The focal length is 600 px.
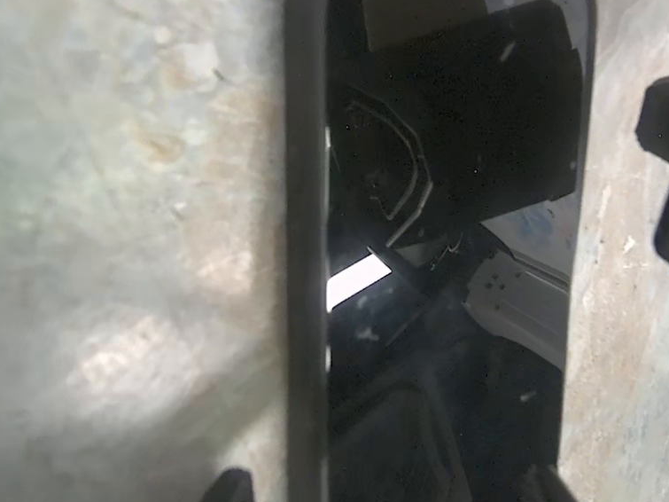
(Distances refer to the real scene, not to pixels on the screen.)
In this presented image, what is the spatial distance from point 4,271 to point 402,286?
61 millimetres

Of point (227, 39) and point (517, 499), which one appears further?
point (517, 499)

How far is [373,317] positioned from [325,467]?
0.083 feet

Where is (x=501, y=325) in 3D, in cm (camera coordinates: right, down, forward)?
(3.6, 1.4, 12.8)

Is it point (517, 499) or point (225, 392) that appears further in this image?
point (517, 499)

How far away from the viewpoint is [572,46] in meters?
0.121

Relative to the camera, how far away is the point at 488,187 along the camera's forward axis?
0.377 ft

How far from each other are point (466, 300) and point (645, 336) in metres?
0.153

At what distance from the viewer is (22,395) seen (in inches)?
3.20

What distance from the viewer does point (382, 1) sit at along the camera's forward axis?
89mm

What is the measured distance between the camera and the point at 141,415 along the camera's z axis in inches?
3.67

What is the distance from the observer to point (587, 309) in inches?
7.45

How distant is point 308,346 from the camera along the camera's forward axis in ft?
0.341

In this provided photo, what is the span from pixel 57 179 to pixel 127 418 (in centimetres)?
3.4

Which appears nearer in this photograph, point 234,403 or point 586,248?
point 234,403

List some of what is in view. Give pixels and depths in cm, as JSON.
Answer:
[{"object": "black phone case", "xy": [307, 258], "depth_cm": 9.9}]

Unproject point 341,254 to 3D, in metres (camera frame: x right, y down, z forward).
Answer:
(0.002, 0.000, 0.098)

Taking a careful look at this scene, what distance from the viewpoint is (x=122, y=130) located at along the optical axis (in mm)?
80
